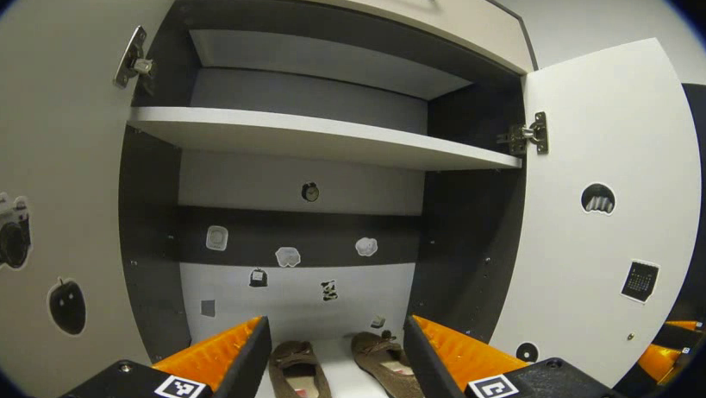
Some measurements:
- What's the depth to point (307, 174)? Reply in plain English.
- It's about 49.1 cm away.
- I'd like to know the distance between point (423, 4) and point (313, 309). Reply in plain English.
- 61.4 cm or so.
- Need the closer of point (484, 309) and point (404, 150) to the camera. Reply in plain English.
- It's point (404, 150).
